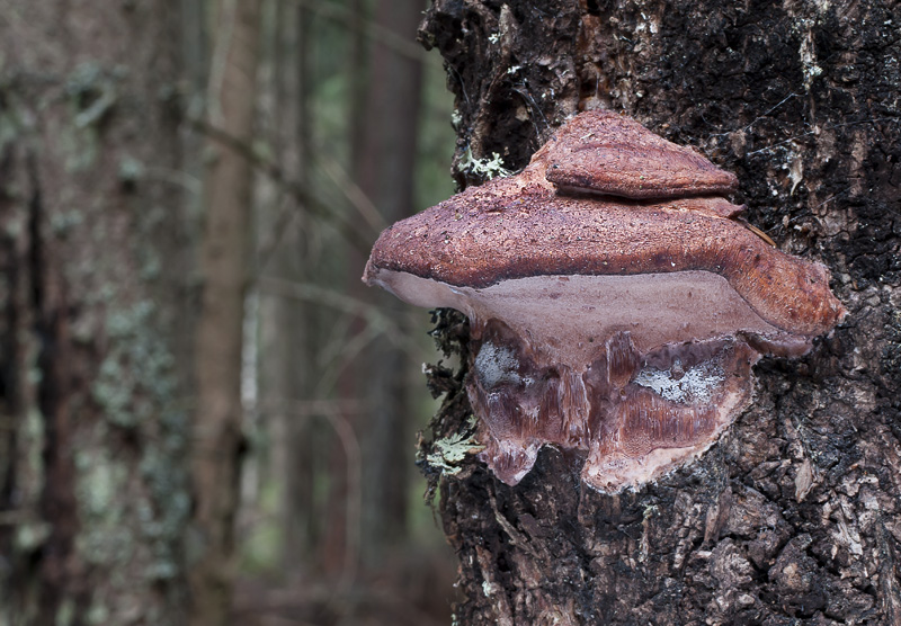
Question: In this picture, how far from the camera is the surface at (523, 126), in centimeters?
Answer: Approx. 32.7 centimeters

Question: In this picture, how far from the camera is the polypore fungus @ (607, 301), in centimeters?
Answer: Approx. 28.5 centimeters

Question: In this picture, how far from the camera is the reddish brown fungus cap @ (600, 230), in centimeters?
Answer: Approx. 25.6 centimeters

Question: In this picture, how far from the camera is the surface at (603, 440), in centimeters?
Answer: Approx. 29.4 centimeters

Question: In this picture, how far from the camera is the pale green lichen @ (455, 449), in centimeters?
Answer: Approx. 31.7 centimeters

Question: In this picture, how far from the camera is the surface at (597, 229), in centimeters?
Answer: Approx. 25.6 centimeters

